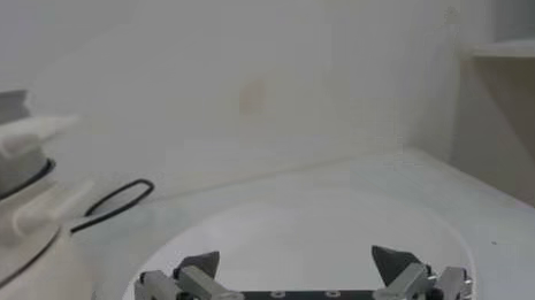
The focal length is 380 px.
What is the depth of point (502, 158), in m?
0.74
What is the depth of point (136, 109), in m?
0.60
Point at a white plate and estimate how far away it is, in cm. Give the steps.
Position in the image: (292, 240)
Edge pixels: (171, 241), (460, 237)
Apparent size = sqrt((460 - 171)^2 + (241 - 237)^2) = 289 px
Actual size ≈ 30.7 cm
Depth = focal length * actual size / apparent size = 380 * 30.7 / 289 = 40.4 cm
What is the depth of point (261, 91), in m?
0.63
